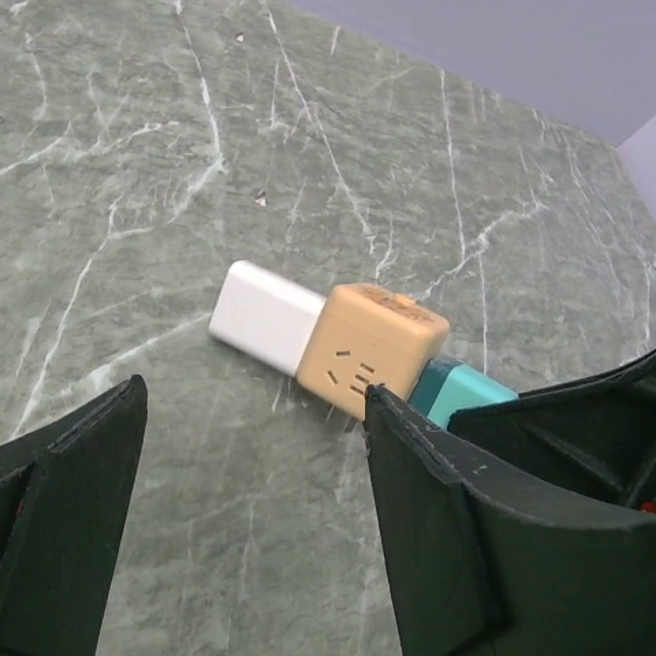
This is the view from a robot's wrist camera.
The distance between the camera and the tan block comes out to 27 cm.
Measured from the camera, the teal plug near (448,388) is 27 cm away.
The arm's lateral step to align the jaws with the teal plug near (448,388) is 9 cm to the right.
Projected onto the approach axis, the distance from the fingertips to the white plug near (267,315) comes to 12 cm.
